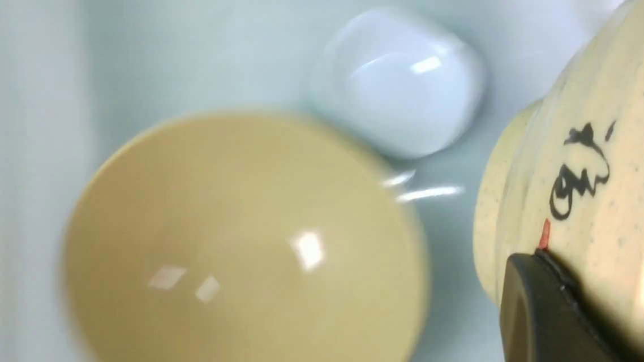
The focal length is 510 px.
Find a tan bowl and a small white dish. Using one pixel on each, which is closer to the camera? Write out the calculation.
Tan bowl: at (600, 169), depth ≈ 9.9 cm
Small white dish: at (396, 80), depth ≈ 45.7 cm
Compare the depths: 9.9 < 45.7
Closer to the camera: tan bowl
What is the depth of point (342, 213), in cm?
37.1
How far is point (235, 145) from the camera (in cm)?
35.2
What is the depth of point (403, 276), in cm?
33.8
